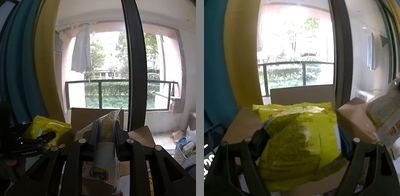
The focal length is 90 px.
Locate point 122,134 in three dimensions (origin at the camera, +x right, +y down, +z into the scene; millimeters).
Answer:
(24, 37, 87)

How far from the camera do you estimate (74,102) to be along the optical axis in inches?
79.36

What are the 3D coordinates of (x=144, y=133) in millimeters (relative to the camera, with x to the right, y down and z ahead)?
(165, 128, 285)

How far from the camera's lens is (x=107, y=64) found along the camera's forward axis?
1.612m

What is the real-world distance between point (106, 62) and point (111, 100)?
28.47 inches

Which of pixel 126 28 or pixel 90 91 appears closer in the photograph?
pixel 126 28

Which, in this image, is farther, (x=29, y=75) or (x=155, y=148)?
(x=29, y=75)

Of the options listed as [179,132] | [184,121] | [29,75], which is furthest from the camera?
[184,121]

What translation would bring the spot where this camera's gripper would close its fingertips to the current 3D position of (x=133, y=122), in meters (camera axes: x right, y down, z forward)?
(0.138, 0.069, 0.243)

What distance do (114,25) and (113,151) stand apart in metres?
1.699

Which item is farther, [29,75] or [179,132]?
[179,132]

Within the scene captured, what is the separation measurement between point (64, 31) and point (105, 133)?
1.735 metres

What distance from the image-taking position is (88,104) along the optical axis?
1.926 m

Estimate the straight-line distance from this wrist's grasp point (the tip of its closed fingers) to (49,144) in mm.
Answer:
155

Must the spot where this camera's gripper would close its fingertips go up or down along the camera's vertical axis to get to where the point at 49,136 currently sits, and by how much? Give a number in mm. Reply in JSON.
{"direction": "down", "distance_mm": 51}

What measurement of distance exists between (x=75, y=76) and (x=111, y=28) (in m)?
1.171

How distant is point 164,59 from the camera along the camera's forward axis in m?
1.525

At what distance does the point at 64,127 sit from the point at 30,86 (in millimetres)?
276

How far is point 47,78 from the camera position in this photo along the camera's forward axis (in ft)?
1.195

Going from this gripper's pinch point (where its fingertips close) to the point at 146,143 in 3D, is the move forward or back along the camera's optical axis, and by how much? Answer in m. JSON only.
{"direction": "forward", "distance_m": 0.105}

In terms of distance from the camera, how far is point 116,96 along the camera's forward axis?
1.753 meters

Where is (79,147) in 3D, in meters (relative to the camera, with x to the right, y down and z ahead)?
(-0.016, 0.040, 0.067)

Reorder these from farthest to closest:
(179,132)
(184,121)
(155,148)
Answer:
(184,121) > (179,132) > (155,148)

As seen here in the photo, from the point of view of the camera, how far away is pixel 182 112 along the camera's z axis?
1352 mm

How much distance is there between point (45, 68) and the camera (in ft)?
1.135

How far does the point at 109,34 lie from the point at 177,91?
1.764 m

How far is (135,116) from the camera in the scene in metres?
0.365
